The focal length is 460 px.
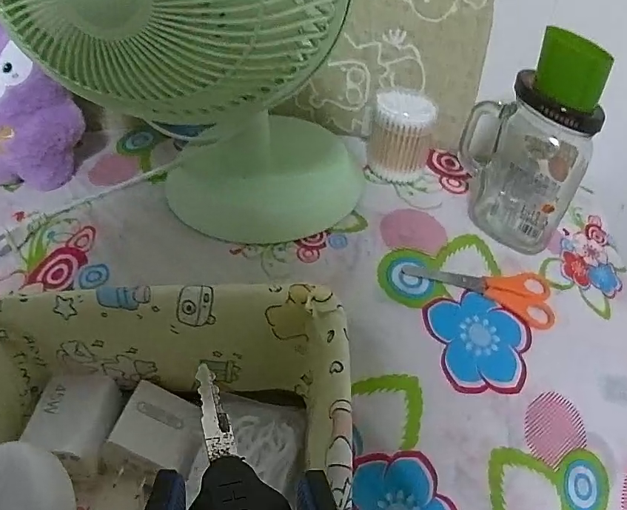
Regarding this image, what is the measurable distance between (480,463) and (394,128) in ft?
0.884

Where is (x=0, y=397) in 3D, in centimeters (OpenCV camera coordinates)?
(-17.2, 7.1, 19.9)

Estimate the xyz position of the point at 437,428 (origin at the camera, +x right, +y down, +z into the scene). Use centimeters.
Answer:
(7.9, 10.2, 25.8)

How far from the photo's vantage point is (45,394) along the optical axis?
21.7cm

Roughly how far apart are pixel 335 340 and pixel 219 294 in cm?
5.5

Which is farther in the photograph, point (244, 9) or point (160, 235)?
point (160, 235)

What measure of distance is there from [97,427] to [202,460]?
0.195 ft

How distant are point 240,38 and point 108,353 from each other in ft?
0.564

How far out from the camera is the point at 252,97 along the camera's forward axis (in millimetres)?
258

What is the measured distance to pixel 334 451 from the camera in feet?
0.499

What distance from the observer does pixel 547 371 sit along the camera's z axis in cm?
29.2

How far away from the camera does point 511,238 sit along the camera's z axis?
0.362m

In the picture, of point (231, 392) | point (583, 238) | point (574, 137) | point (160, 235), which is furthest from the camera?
point (583, 238)

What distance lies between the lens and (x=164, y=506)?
8.6cm

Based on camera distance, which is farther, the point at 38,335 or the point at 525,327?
the point at 525,327

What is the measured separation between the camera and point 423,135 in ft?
1.254

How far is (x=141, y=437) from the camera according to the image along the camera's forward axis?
200mm

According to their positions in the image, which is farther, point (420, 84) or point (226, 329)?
point (420, 84)

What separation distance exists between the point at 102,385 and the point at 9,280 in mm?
178

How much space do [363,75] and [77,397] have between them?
0.379m

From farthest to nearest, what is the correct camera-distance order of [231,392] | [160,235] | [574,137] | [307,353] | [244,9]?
[160,235] → [574,137] → [231,392] → [307,353] → [244,9]

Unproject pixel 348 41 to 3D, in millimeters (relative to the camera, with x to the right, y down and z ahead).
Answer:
(39, -206, 403)

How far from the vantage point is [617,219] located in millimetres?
430
